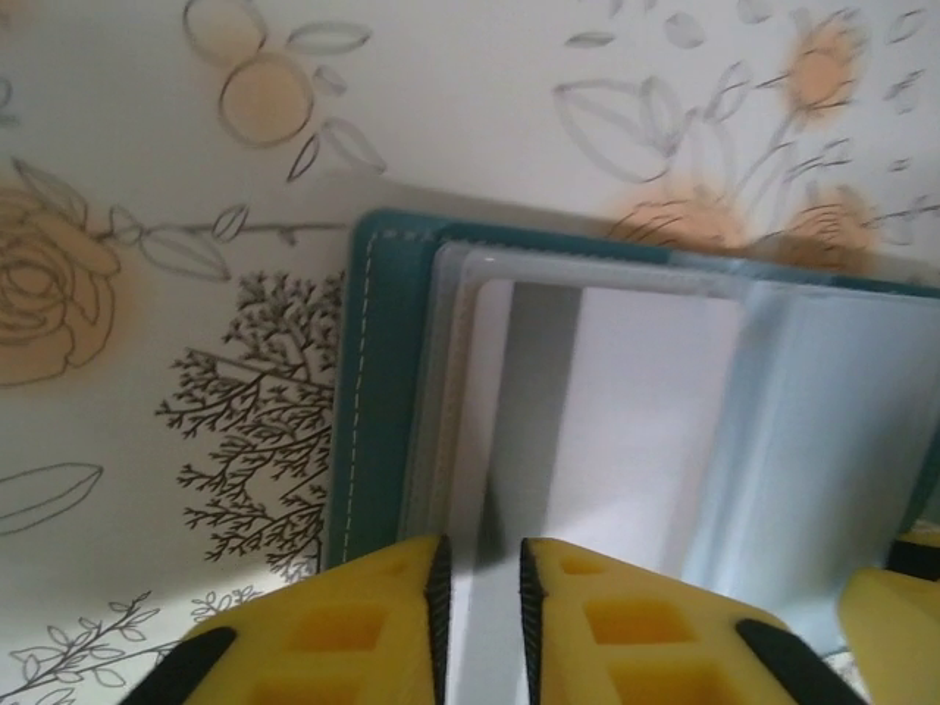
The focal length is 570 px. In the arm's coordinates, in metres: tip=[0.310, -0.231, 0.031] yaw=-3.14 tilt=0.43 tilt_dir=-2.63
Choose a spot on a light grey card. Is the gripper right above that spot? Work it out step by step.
Light grey card: pixel (646, 426)
Where the gripper would land: (469, 538)
Error right in the picture ≈ 0.035 m
Error up in the picture ≈ 0.017 m
Picture right, in the arm's axes = (cos(yaw), sin(yaw)) = (cos(-3.14), sin(-3.14)) = (-1.000, -0.002)
Picture up, in the arm's axes = (-sin(yaw), cos(yaw)) = (0.002, -1.000)
Move = error right × picture right + error up × picture up = 0.035 × (-1.000, -0.002) + 0.017 × (0.002, -1.000) = (-0.035, -0.017) m
Target = tip + move = (0.310, -0.231) + (-0.035, -0.017) = (0.275, -0.248) m
Distance to move = √((-0.035)² + (-0.017)²) = 0.039 m
Lined up (within 0.02 m)? 0.039 ≥ 0.02, so no
